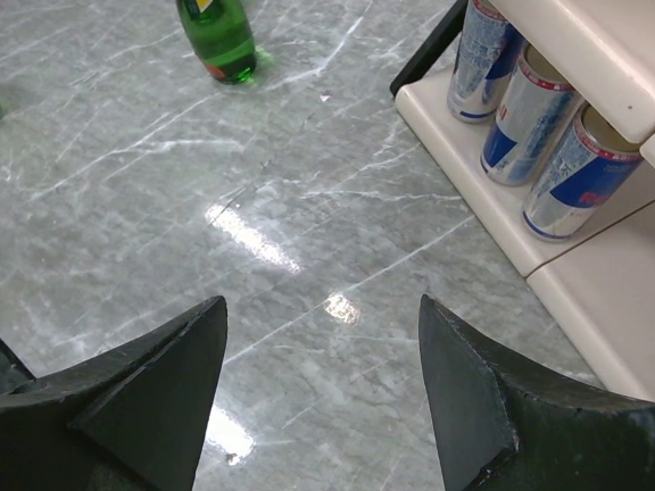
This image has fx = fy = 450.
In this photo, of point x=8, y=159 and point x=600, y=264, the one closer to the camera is point x=600, y=264.
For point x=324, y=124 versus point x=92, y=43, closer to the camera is point x=324, y=124.
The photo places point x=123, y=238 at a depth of 47.7 centimeters.
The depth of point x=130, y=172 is 50.7 centimeters.
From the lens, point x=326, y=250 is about 44.2 centimeters away.
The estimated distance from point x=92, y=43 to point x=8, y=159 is 18.6 centimeters.
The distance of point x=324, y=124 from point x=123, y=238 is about 24.9 centimeters.
